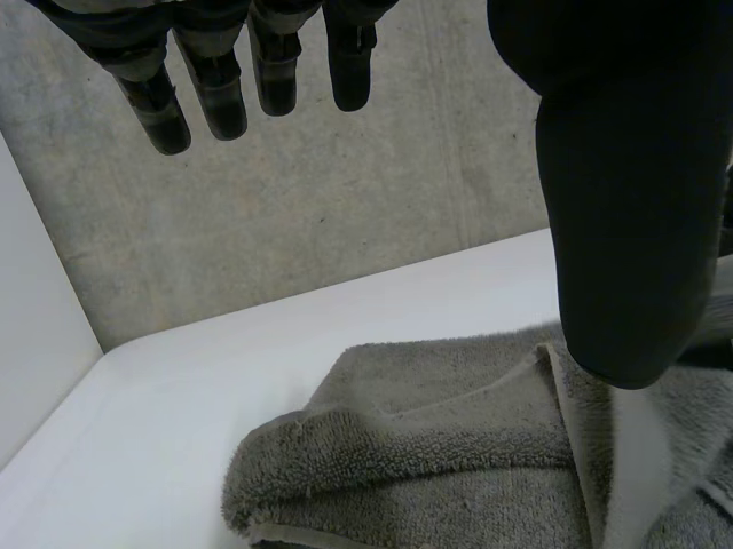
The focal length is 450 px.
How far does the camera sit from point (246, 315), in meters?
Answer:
About 0.647 meters.
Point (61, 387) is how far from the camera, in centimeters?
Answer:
That's 52.6 centimeters.
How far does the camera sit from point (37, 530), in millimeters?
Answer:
Maybe 344 millimeters.
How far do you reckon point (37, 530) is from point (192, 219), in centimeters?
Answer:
About 39.7 centimeters, straight-line.
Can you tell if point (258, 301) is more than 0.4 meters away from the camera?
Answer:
yes
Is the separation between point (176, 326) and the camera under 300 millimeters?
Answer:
no
